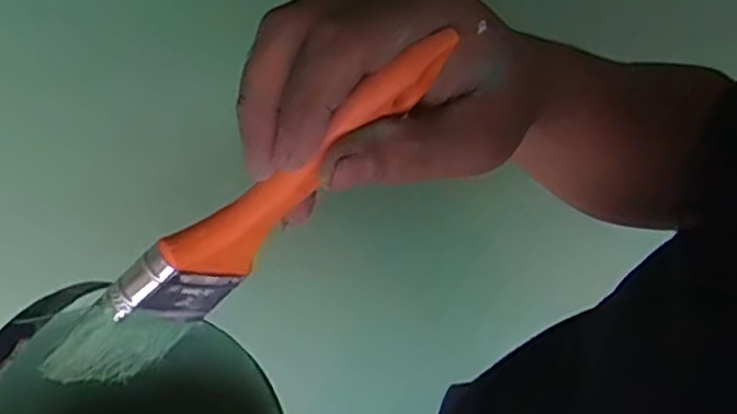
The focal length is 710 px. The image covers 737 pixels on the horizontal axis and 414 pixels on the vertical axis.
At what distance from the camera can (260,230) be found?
0.825ft

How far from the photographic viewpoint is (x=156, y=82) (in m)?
0.611

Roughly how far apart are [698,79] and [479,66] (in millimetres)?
224

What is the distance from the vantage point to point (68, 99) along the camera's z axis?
2.034ft

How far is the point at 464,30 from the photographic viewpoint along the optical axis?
0.777ft

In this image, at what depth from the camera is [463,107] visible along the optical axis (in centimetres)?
24.7

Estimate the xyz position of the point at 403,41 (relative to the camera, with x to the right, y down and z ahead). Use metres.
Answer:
(0.011, -0.053, 0.225)

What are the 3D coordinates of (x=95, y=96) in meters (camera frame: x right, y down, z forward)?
(-0.237, -0.096, 0.620)

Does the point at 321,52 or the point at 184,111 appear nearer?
the point at 321,52

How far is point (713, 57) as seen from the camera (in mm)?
773

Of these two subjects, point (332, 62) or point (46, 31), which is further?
point (46, 31)

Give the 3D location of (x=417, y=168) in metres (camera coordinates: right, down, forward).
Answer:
(0.016, -0.013, 0.237)

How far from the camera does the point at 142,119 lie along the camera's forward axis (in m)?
0.640

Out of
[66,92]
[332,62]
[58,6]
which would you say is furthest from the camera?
[66,92]

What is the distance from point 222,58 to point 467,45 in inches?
15.27

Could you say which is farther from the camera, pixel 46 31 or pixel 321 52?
pixel 46 31

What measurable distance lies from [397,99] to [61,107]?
0.485 meters

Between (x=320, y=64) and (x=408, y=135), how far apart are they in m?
0.036

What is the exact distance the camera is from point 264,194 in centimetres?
24.6

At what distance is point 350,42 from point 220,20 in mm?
372

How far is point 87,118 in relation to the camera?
2.090 feet

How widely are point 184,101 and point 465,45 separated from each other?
43.0cm

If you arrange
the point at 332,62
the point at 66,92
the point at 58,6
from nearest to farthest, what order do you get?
the point at 332,62 → the point at 58,6 → the point at 66,92
